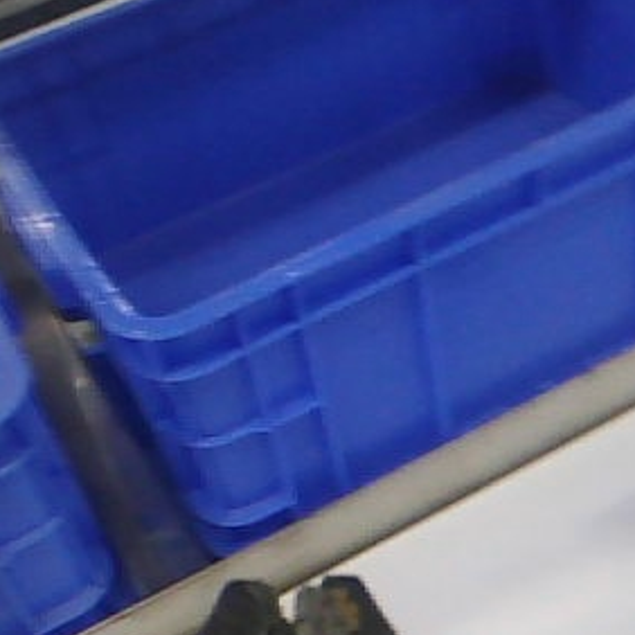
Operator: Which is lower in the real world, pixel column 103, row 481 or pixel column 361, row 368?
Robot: Pixel column 103, row 481
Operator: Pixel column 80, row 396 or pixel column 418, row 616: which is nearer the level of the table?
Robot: Pixel column 418, row 616
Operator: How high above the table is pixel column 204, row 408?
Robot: 12.8 cm
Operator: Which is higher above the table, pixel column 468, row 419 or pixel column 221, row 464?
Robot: Pixel column 221, row 464
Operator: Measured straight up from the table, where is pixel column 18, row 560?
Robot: 9.4 cm
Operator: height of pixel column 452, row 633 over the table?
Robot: 0.0 cm
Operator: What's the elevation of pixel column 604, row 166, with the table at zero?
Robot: 15.7 cm
